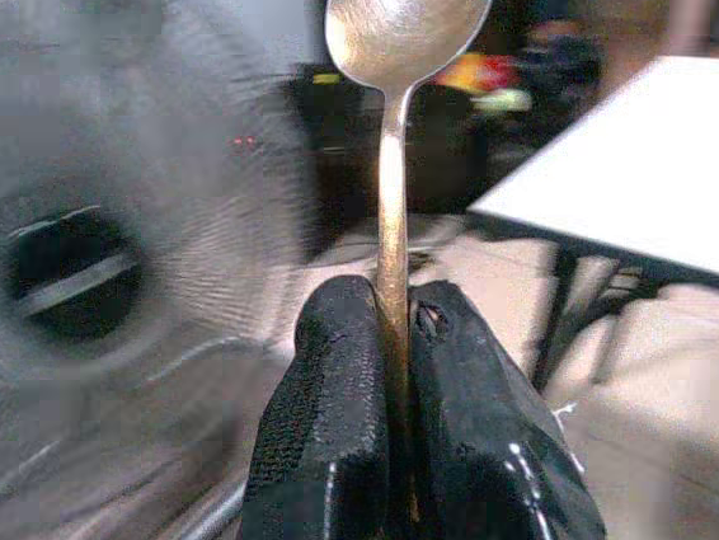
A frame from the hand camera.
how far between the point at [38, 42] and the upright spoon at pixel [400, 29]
12.1 inches.
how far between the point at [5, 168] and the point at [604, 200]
18.2 inches.
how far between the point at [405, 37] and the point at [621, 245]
13.0 inches.
